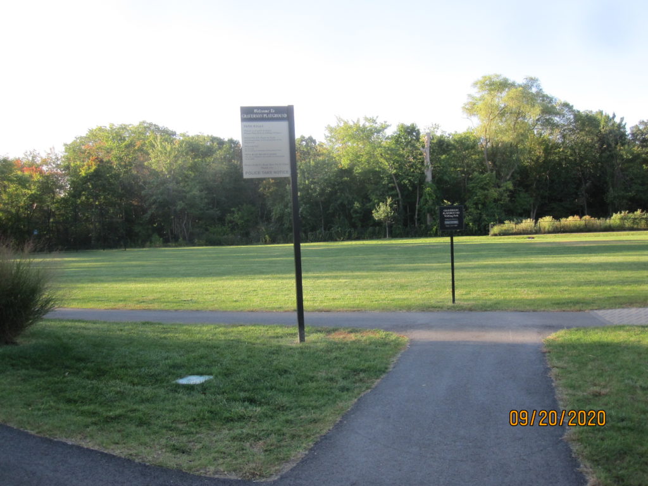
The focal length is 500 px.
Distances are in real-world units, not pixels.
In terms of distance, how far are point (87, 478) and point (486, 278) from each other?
14.0 metres

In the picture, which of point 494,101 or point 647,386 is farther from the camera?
point 494,101

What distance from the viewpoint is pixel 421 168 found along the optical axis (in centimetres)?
6209

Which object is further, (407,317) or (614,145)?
(614,145)

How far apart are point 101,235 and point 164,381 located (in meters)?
58.1

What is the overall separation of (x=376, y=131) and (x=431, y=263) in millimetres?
47287

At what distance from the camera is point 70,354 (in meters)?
6.97

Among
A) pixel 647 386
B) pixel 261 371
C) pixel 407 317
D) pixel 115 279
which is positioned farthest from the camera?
pixel 115 279

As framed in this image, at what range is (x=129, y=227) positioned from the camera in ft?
213

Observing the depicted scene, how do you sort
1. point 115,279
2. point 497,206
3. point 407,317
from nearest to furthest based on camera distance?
point 407,317 → point 115,279 → point 497,206

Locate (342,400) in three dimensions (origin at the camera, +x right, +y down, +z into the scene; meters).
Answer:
(0.19, 1.70, 5.37)

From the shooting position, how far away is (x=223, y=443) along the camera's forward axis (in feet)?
14.1

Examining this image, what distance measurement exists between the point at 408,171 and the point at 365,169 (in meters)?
5.80

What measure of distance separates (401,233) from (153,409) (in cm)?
5632

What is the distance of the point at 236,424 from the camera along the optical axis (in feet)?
15.5

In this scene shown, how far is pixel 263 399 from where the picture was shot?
542cm

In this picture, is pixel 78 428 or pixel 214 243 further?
pixel 214 243

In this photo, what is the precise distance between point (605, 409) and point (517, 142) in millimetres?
62518

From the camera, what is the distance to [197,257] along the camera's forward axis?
34.7 meters

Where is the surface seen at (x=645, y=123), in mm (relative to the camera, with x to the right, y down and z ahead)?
(41821, -15503, 64875)

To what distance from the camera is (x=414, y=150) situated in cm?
6306

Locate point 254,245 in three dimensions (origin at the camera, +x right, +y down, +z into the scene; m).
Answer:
(-7.76, 0.32, 55.91)

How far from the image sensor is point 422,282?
15773mm
